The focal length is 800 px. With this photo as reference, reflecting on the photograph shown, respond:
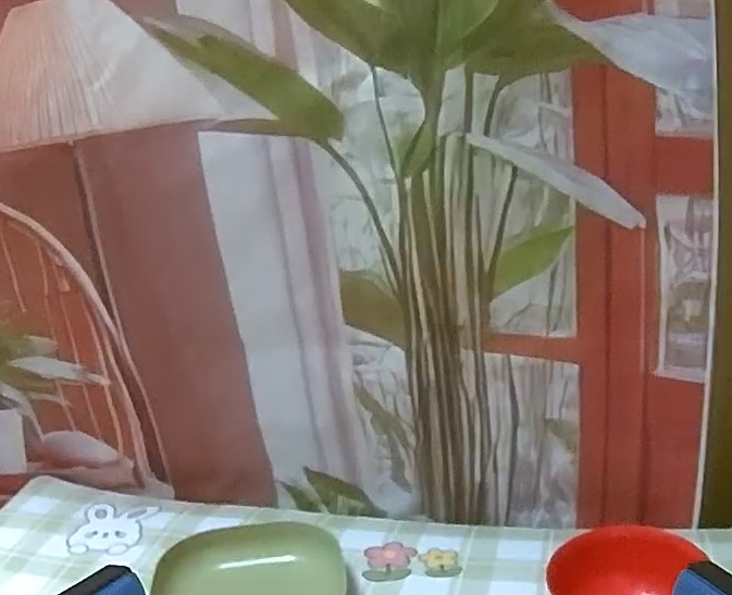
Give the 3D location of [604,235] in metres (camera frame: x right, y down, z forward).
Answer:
(0.180, -0.049, 0.600)

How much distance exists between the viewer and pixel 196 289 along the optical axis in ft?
2.240

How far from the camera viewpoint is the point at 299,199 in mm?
633

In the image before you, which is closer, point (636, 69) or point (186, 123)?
point (636, 69)

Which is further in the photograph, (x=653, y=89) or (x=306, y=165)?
(x=306, y=165)

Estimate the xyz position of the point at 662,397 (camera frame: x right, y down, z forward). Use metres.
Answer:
(0.241, 0.079, 0.628)

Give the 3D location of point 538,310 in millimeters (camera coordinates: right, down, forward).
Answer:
(136, 9, 631)

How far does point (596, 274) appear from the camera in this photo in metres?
0.611

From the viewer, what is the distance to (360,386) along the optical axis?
69.6 centimetres

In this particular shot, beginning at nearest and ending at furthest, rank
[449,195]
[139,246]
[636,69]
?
[636,69] < [449,195] < [139,246]

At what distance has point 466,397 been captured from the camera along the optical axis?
26.66 inches

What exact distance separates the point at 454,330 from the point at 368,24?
25.1cm

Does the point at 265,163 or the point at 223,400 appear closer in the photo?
the point at 265,163

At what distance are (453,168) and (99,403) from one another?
1.345 ft

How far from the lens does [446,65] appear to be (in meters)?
0.575

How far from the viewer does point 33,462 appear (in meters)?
0.805

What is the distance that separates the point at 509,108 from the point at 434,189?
0.085m

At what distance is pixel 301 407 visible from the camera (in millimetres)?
720

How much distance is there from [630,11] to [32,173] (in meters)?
0.494

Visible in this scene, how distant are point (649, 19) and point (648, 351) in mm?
260

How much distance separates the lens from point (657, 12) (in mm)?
532

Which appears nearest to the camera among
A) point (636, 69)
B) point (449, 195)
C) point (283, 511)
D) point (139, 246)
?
point (636, 69)

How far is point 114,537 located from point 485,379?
0.358 metres
